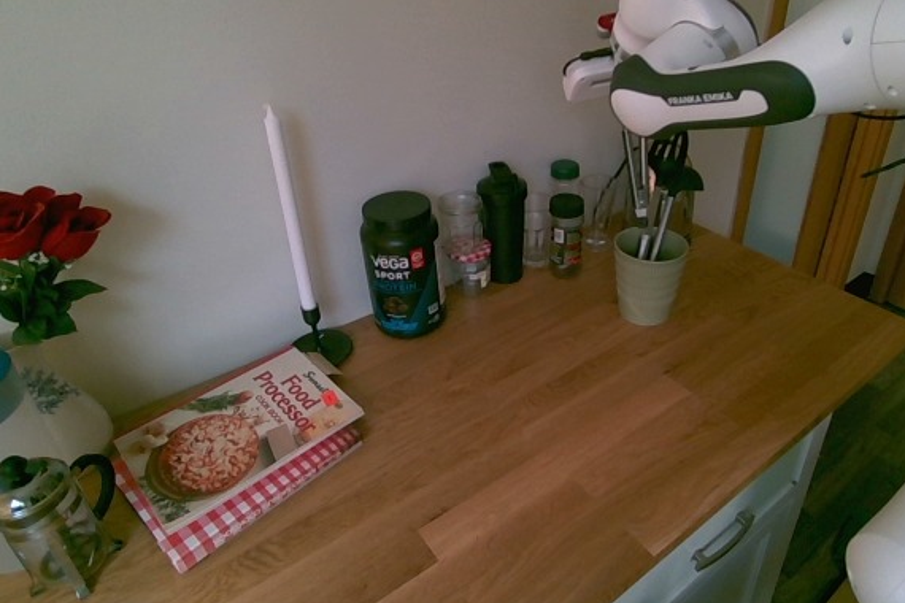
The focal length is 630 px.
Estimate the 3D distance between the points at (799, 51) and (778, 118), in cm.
5.9
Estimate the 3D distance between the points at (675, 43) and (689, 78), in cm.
9.2
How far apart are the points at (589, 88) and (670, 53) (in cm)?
20.5
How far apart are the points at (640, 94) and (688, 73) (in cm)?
5.9
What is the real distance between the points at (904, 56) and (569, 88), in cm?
46.6
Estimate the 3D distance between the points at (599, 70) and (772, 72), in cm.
33.2
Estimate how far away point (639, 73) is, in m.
0.668
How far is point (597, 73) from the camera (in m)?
0.840
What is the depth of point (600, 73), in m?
0.841
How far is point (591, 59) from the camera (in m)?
0.828
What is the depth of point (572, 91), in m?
0.871
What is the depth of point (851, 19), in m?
0.490
